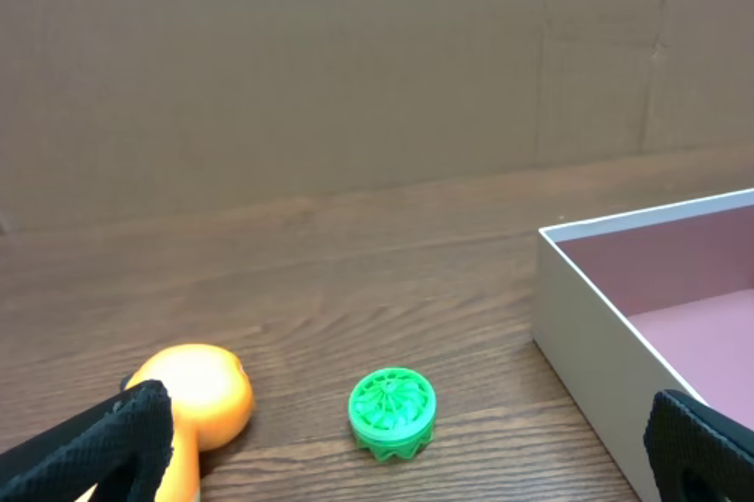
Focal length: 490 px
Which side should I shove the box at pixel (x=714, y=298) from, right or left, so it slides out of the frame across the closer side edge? left
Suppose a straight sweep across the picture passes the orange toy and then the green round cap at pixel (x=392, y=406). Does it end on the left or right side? right
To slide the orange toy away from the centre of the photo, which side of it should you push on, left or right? right
